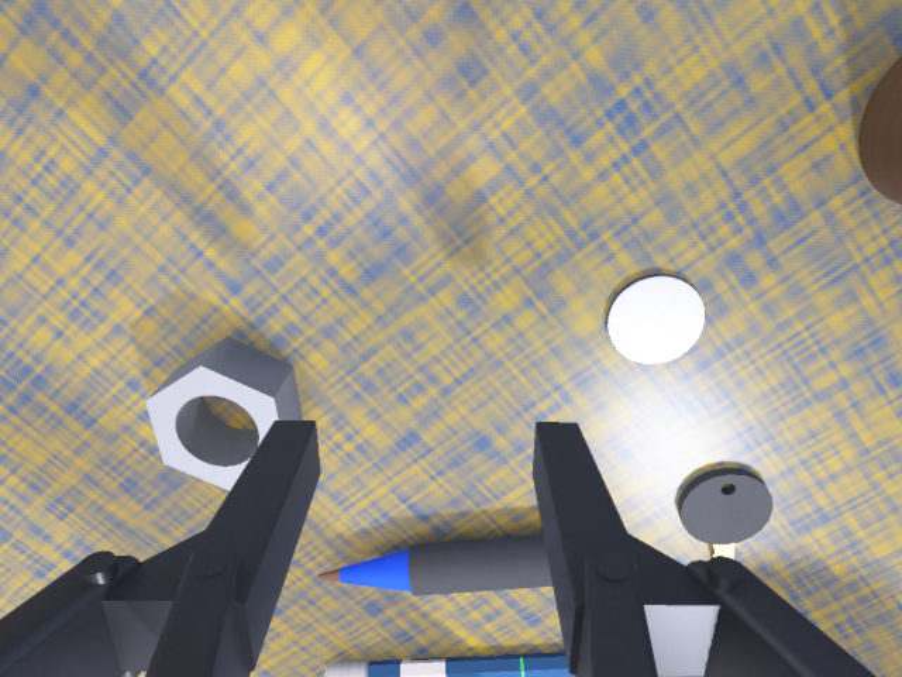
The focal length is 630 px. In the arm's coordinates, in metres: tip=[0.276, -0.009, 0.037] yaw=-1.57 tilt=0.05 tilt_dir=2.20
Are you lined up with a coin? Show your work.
Coin: at (656, 319)
Where the gripper would land: (439, 356)
Gap right in the image: about 0.053 m
Gap up in the image: about 0.012 m
Image right, in the arm's axes = (cos(yaw), sin(yaw)) = (cos(-1.57), sin(-1.57)) = (0.001, -1.000)
Image up, in the arm's axes = (-sin(yaw), cos(yaw)) = (1.000, 0.001)
Move = gap right * image right + gap up * image up = 0.053 * (0.001, -1.000) + 0.012 * (1.000, 0.001) = (0.012, -0.053) m
New position = tip + move = (0.276, -0.009) + (0.012, -0.053) = (0.288, -0.062) m
Distance to move = sqrt(0.012^2 + (-0.053)^2) = 0.054 m
Lined up (within 0.02 m)? 0.054 >= 0.02, so no
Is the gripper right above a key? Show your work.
Key: at (725, 508)
Where the gripper would land: (439, 356)
Gap right in the image: about 0.080 m
Gap up in the image: about -0.044 m
Image right, in the arm's axes = (cos(yaw), sin(yaw)) = (cos(-1.57), sin(-1.57)) = (0.001, -1.000)
Image up, in the arm's axes = (-sin(yaw), cos(yaw)) = (1.000, 0.001)
Move = gap right * image right + gap up * image up = 0.080 * (0.001, -1.000) + (-0.044) * (1.000, 0.001) = (-0.044, -0.080) m
New position = tip + move = (0.276, -0.009) + (-0.044, -0.080) = (0.232, -0.089) m
Distance to move = sqrt((-0.044)^2 + (-0.080)^2) = 0.091 m
Lined up (within 0.02 m)? 0.091 >= 0.02, so no
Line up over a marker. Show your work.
Marker: at (454, 567)
Where the gripper would land: (439, 356)
Gap right in the image: about 0.004 m
Gap up in the image: about -0.060 m
Image right, in the arm's axes = (cos(yaw), sin(yaw)) = (cos(-1.57), sin(-1.57)) = (0.001, -1.000)
Image up, in the arm's axes = (-sin(yaw), cos(yaw)) = (1.000, 0.001)
Move = gap right * image right + gap up * image up = 0.004 * (0.001, -1.000) + (-0.060) * (1.000, 0.001) = (-0.060, -0.004) m
New position = tip + move = (0.276, -0.009) + (-0.060, -0.004) = (0.216, -0.013) m
Distance to move = sqrt((-0.060)^2 + (-0.004)^2) = 0.060 m
Lined up to begin with (within 0.02 m)? 0.060 >= 0.02, so no
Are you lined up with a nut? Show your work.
Nut: at (200, 430)
Where the gripper would land: (439, 356)
Gap right in the image: about -0.063 m
Gap up in the image: about -0.020 m
Image right, in the arm's axes = (cos(yaw), sin(yaw)) = (cos(-1.57), sin(-1.57)) = (0.001, -1.000)
Image up, in the arm's axes = (-sin(yaw), cos(yaw)) = (1.000, 0.001)
Move = gap right * image right + gap up * image up = -0.063 * (0.001, -1.000) + (-0.020) * (1.000, 0.001) = (-0.020, 0.063) m
New position = tip + move = (0.276, -0.009) + (-0.020, 0.063) = (0.256, 0.054) m
Distance to move = sqrt((-0.020)^2 + 0.063^2) = 0.066 m
Lined up (within 0.02 m)? 0.066 >= 0.02, so no
